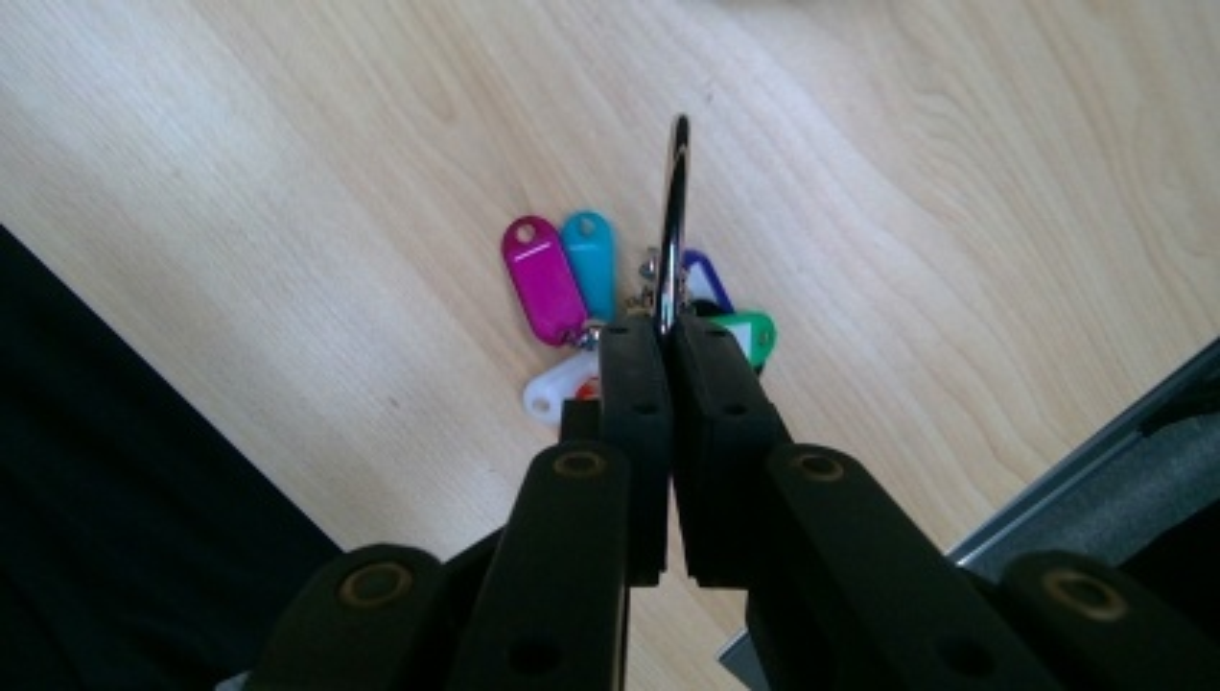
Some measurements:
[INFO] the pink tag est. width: 1.8 cm
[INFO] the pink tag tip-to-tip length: 4.6 cm
